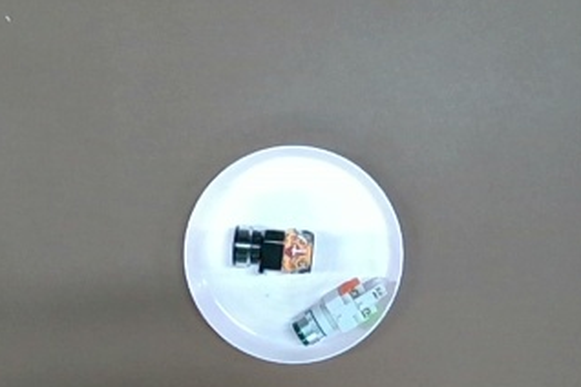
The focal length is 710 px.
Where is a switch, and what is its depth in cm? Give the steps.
Position in the image: (342, 311)
Edge pixels: (293, 325), (391, 290)
Size in the image = sqrt((391 - 293)^2 + (325 - 290)^2) = 104 px
Physical size: about 8.7 cm
Distance from the camera = focal length * physical size / size in the image = 710 * 8.7 / 104 = 59.4 cm
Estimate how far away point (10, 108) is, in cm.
59.9
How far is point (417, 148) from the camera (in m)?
0.595
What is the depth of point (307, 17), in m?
0.583
